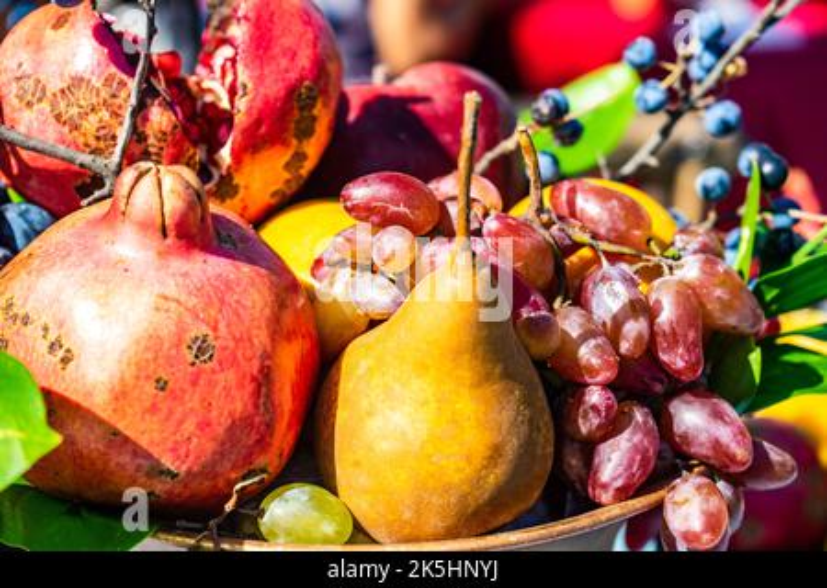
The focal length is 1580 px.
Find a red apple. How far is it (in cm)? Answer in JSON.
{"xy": [416, 129], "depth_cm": 57.2}
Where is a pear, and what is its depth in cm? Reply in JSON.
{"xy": [438, 416], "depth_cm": 43.4}
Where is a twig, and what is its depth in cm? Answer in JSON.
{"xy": [541, 208], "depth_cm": 49.2}
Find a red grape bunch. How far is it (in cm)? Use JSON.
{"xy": [589, 335], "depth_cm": 45.9}
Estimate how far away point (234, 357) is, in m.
0.44
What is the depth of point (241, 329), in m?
0.44
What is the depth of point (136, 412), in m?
0.43
